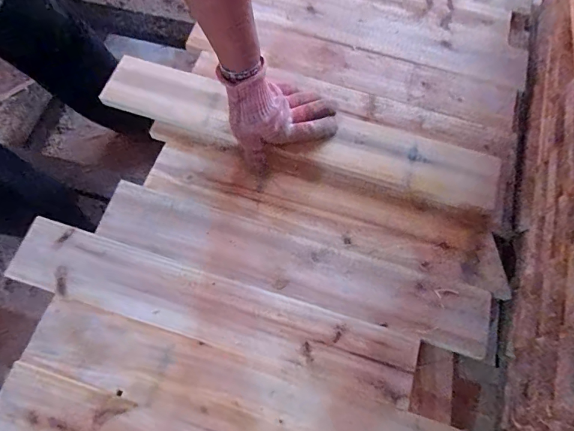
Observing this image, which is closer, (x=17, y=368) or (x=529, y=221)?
(x=17, y=368)

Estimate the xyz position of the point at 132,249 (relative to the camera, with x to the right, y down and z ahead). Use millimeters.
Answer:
(-195, 43, 495)

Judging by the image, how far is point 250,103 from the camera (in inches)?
18.68

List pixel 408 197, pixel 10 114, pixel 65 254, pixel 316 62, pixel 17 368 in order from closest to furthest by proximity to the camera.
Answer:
pixel 17 368 < pixel 65 254 < pixel 408 197 < pixel 316 62 < pixel 10 114

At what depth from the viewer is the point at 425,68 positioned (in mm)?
631

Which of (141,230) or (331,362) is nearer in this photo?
(331,362)

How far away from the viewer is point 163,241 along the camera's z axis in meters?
0.50

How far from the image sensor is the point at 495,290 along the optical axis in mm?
506

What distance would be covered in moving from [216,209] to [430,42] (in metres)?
0.44

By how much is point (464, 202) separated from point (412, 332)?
19.1cm

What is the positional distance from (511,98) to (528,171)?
13.3 cm

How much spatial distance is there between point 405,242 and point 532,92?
0.34 meters

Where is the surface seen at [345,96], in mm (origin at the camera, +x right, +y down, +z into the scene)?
(87, -178, 608)

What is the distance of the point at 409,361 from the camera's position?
1.542 ft

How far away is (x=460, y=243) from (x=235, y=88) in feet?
1.12

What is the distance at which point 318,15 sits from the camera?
657 millimetres

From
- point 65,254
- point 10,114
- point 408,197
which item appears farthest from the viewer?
point 10,114

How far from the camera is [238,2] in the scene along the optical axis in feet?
1.27

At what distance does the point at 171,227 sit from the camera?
51.4cm

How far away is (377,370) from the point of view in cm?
46.1

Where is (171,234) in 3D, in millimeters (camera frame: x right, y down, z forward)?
(-149, 24, 509)

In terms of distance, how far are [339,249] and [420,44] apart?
1.222ft
